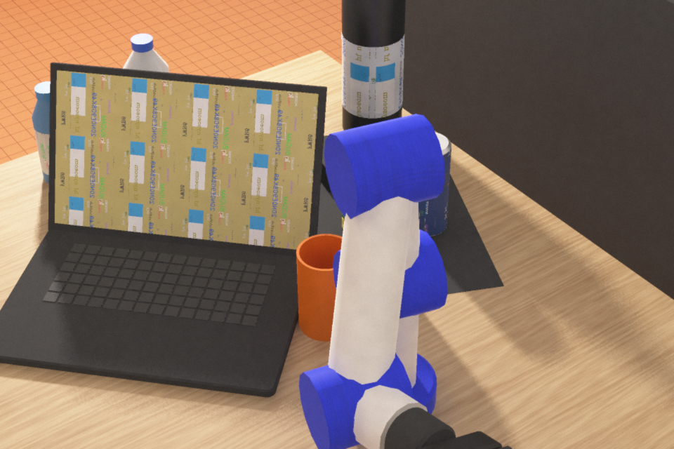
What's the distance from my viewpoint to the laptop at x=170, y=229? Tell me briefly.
Looks like 1.51 metres.
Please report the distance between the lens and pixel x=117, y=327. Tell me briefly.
Estimated at 1.39 metres.
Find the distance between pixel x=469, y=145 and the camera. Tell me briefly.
Estimated at 1.98 metres.
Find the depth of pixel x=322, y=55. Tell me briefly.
It's roughly 1.91 metres from the lens.
